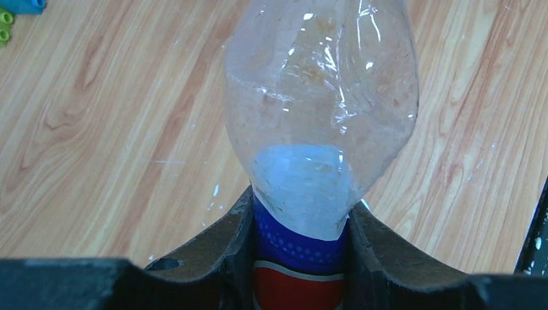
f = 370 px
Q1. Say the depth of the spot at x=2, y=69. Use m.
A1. It's roughly 0.340 m from the lens.

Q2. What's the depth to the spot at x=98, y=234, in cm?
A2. Estimated at 29.4 cm.

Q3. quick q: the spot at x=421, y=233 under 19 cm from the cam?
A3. no

